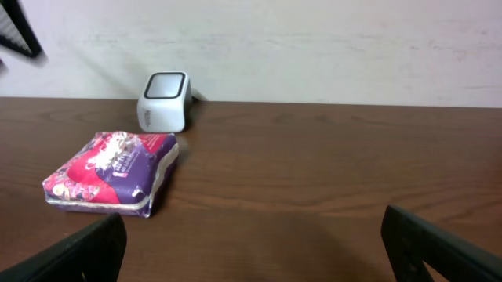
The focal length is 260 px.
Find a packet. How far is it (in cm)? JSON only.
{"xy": [110, 172], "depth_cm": 30.0}
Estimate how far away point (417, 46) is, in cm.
50.5
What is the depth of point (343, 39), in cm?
51.1
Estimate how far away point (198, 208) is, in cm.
33.0
